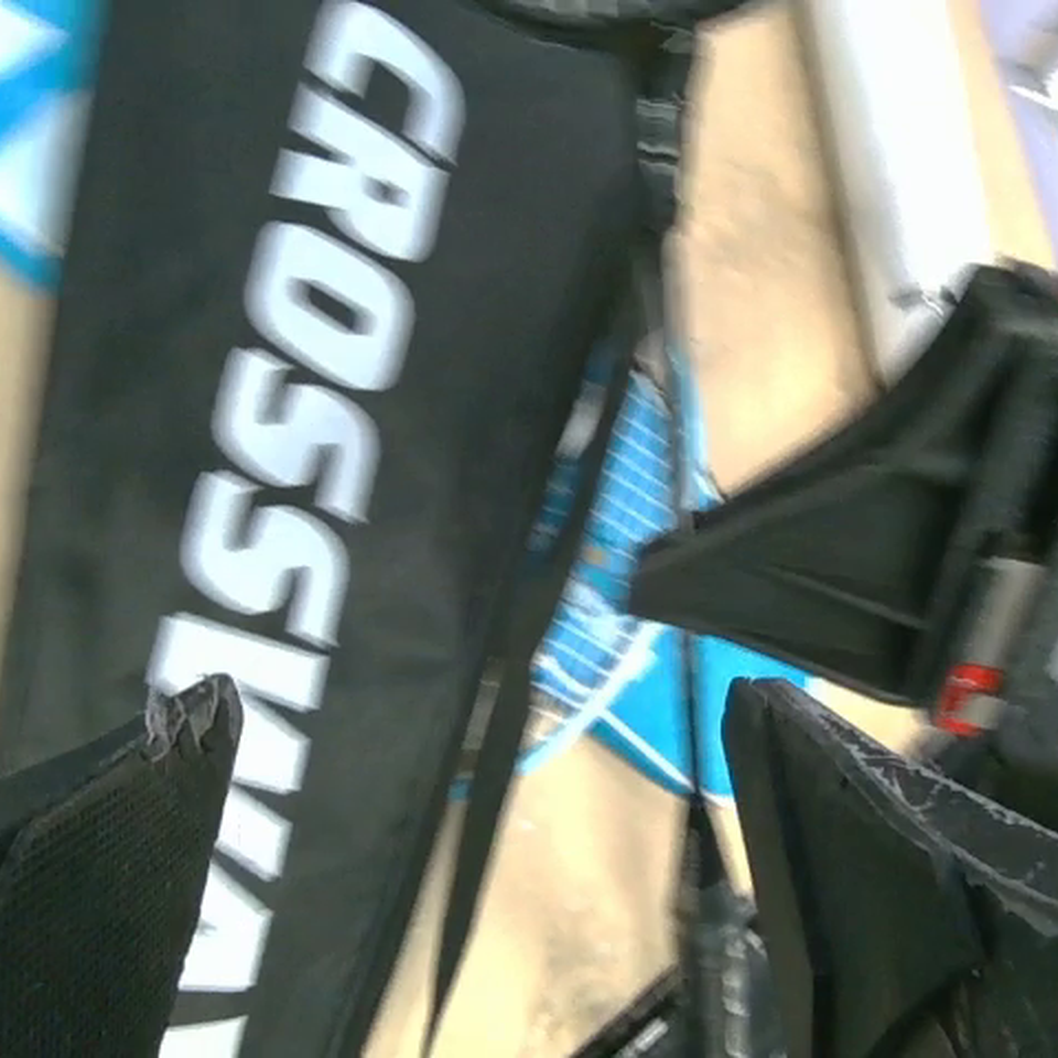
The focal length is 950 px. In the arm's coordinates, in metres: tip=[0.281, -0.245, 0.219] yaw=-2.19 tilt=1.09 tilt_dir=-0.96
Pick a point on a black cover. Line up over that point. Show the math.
Black cover: at (289, 468)
Spot straight below the gripper: (200, 691)
Error right in the image ≈ 0.016 m
Error up in the image ≈ 0.071 m
Image right, in the arm's axes = (cos(yaw), sin(yaw)) = (cos(-2.19), sin(-2.19)) = (-0.580, -0.814)
Image up, in the arm's axes = (-sin(yaw), cos(yaw)) = (0.814, -0.580)
Move = error right * image right + error up * image up = 0.016 * (-0.580, -0.814) + 0.071 * (0.814, -0.580) = (0.049, -0.054) m
Goal = tip + move = (0.281, -0.245) + (0.049, -0.054) = (0.330, -0.299) m
Length of the move = sqrt(0.049^2 + (-0.054)^2) = 0.073 m
Lined up to begin with (within 0.02 m)? 0.073 >= 0.02, so no
